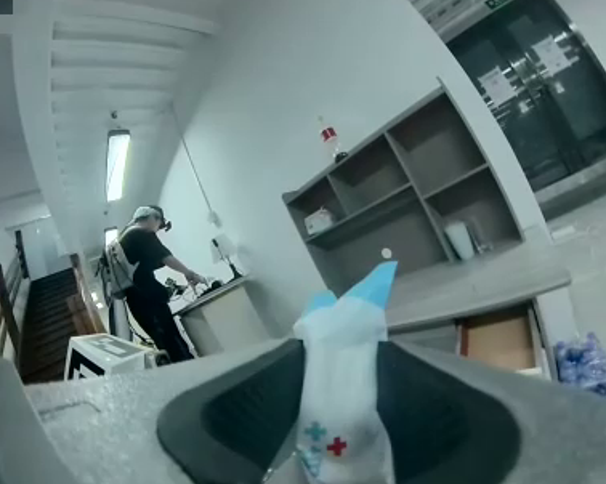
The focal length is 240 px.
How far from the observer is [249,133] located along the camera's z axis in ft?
4.736

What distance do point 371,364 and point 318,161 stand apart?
115.0 cm

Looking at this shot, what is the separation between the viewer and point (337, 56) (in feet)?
2.987

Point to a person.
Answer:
[154, 282]

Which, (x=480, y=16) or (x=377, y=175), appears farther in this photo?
(x=480, y=16)

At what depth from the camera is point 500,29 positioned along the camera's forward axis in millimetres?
1801

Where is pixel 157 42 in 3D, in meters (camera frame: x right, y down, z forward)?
(-1.206, -1.510, 1.432)

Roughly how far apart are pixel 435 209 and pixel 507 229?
28.3cm

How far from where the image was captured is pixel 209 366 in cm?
7.4

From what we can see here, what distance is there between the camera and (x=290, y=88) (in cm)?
113.3

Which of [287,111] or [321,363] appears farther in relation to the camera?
[287,111]

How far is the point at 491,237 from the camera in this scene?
2.395 ft

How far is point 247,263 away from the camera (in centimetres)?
185.1

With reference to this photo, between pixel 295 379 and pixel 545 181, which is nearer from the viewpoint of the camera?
pixel 295 379

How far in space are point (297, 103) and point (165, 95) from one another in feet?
5.653

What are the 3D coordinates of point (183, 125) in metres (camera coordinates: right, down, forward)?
(-1.132, -1.042, 2.017)

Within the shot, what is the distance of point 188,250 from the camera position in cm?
258.9

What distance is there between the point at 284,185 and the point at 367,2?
1.011 meters
